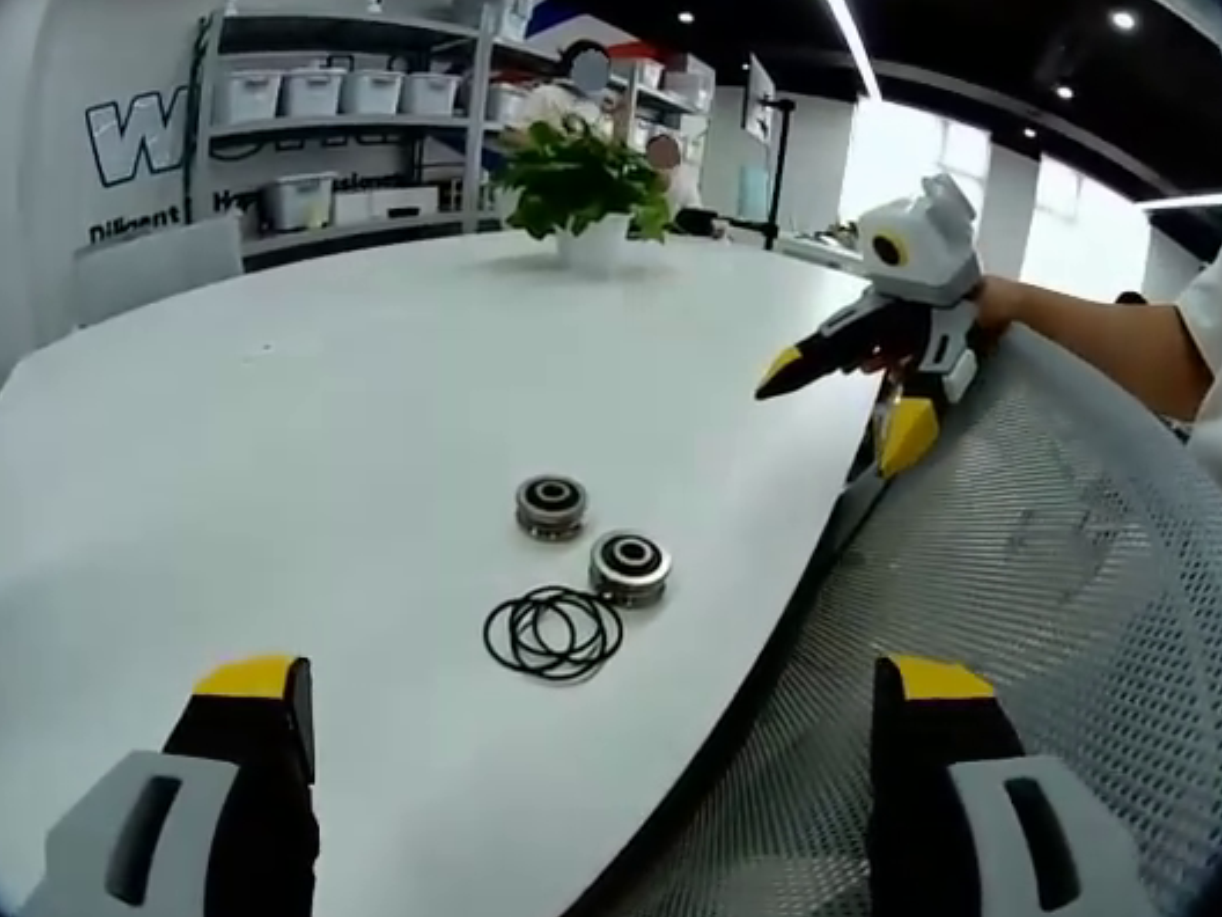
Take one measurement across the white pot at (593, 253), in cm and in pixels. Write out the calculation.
True size ≈ 13.0 cm
Opposite edges: (563, 260), (625, 239)
Size in the image = sqrt((625 - 563)^2 + (260 - 239)^2) = 65 px
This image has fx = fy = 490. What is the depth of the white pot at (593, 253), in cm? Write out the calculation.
Depth = focal length * true size / size in the image = 490 * 13.0 / 65 = 98.0 cm
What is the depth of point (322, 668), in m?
0.177
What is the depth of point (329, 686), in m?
0.170
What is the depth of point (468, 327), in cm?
58.0
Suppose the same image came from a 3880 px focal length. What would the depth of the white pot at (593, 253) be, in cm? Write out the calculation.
Depth = focal length * true size / size in the image = 3880 * 13.0 / 65 = 776.0 cm
